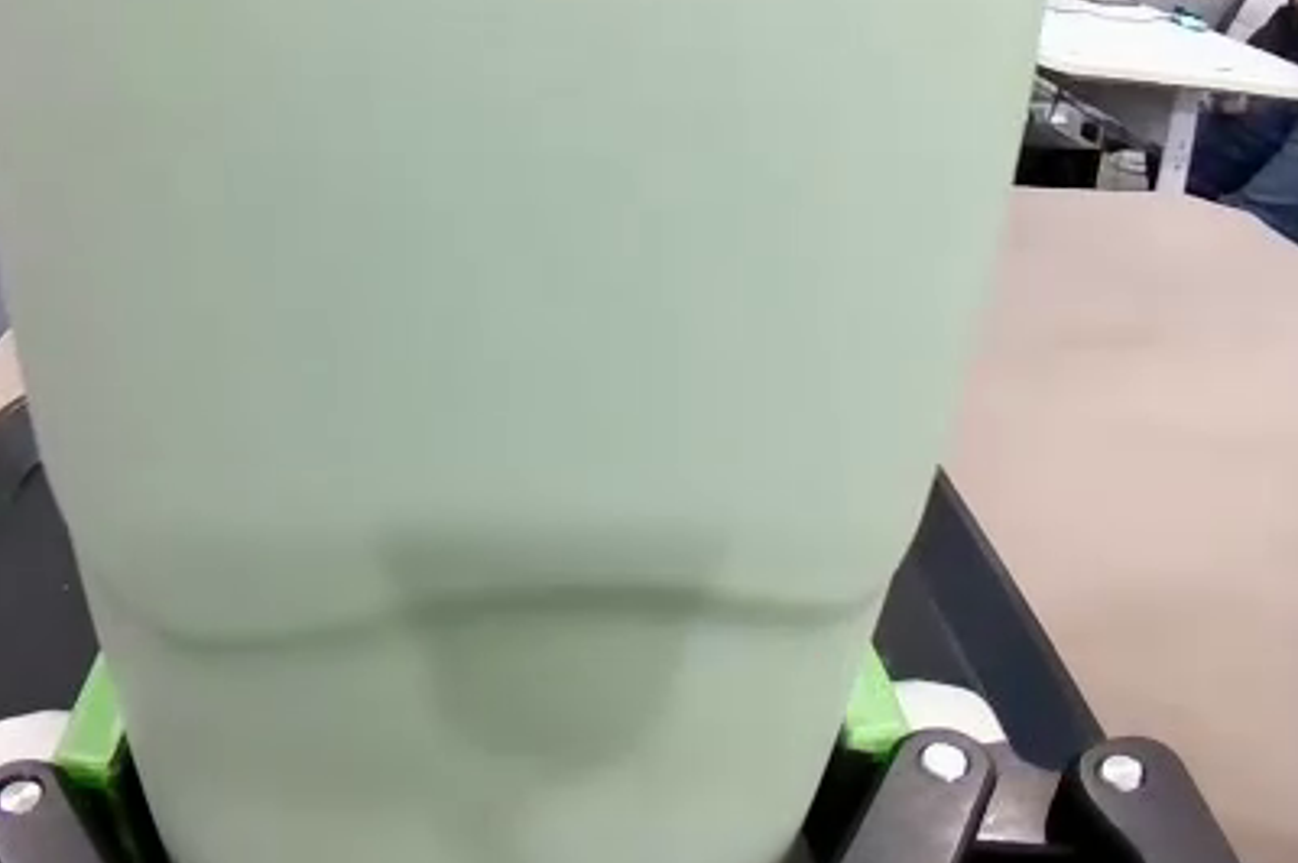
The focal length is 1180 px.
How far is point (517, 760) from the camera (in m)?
0.084
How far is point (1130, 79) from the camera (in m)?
1.420
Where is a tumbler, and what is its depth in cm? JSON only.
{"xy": [485, 290], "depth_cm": 6.7}
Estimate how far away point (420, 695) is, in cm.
8.0
